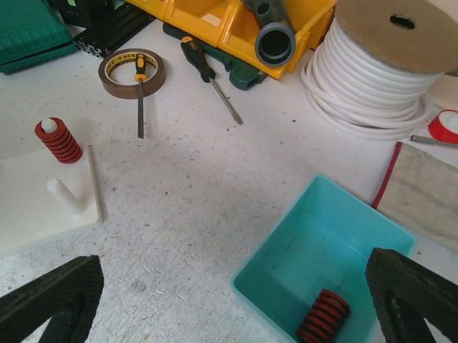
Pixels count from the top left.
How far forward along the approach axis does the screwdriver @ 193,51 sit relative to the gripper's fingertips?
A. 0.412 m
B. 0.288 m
A

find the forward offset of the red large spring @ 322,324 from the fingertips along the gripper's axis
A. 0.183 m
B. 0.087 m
B

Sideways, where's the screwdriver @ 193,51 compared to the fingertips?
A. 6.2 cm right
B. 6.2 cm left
B

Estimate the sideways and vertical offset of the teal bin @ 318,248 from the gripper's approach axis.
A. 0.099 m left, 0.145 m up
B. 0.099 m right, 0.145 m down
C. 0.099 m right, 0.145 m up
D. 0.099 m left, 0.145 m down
B

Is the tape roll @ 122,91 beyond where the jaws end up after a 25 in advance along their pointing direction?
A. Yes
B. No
B

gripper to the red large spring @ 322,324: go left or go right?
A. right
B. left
A

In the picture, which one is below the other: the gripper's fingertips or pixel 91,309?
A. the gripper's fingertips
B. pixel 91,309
B

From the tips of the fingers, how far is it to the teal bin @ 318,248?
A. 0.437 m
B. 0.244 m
B

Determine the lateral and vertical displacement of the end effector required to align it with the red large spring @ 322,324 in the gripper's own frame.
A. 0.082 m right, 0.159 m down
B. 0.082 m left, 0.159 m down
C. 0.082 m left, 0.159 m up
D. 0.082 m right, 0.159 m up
A

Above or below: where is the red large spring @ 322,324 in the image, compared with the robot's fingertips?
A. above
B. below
B

